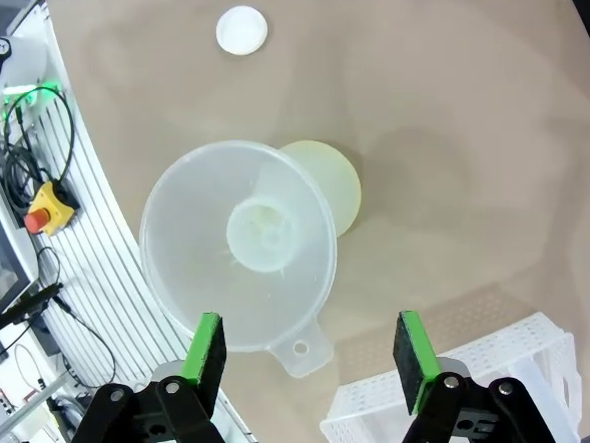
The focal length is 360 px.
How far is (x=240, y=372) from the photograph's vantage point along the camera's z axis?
1.470 feet

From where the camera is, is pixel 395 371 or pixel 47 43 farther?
pixel 47 43

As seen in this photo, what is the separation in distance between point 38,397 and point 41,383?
4.76 inches

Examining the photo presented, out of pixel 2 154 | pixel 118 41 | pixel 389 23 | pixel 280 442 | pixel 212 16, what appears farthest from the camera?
pixel 2 154

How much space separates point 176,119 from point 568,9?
0.46 meters

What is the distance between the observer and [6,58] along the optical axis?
18.02 inches

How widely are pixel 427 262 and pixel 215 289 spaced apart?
0.25 metres

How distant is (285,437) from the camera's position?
463 mm

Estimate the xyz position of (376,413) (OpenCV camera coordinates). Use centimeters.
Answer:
(10.6, 24.9, 42.0)

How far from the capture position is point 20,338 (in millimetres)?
715

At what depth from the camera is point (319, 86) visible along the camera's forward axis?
13.50 inches

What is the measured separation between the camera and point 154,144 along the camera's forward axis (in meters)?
0.40

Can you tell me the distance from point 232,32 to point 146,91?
126 mm

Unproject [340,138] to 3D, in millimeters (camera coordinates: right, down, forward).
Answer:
(44, -82, 352)

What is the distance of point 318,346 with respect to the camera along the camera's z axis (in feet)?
0.52

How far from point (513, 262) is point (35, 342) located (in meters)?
0.99

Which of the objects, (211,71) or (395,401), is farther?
(211,71)

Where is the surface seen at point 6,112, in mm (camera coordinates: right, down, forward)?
(-574, -222, 536)

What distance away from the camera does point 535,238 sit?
1.075 ft

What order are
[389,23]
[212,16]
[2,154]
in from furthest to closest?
[2,154], [212,16], [389,23]

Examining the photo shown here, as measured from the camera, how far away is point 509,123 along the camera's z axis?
0.31 meters

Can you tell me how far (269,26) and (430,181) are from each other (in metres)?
0.23

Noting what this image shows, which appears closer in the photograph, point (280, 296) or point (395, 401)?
point (280, 296)
